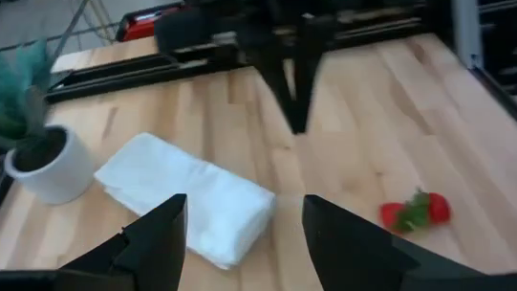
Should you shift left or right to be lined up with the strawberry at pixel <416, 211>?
right
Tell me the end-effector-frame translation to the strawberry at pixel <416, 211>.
7.5 inches right / 4.2 inches down / 7.0 inches forward
